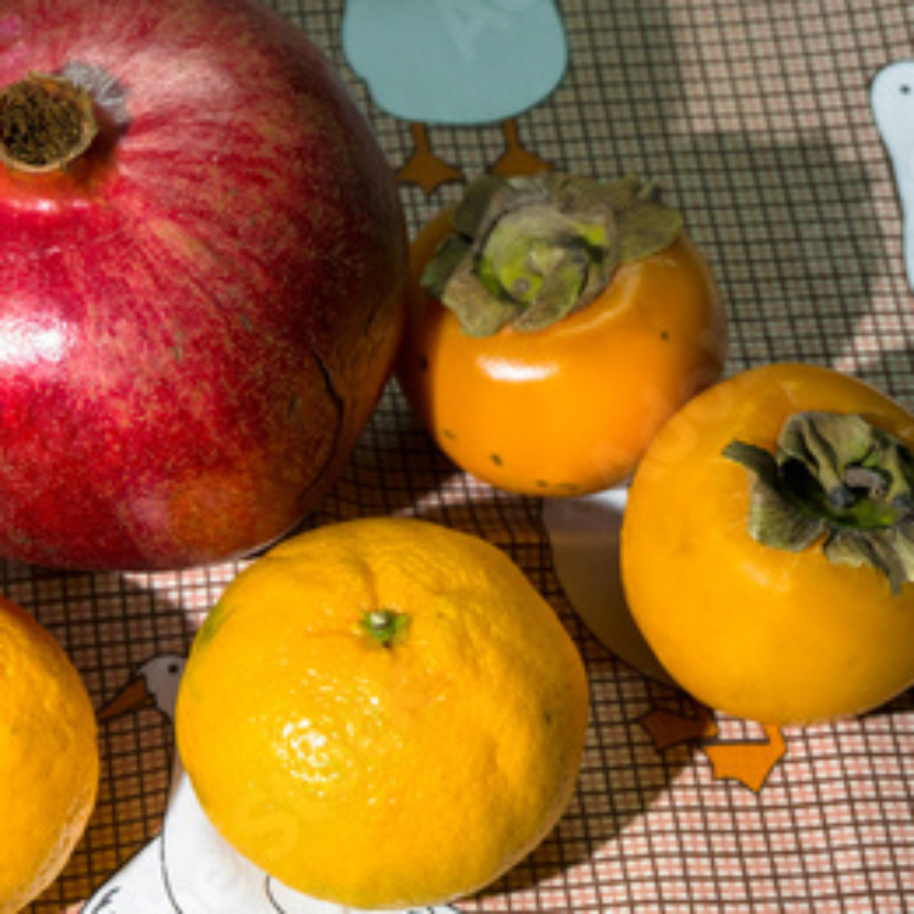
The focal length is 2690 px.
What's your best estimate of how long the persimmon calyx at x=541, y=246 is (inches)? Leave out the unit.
1.8

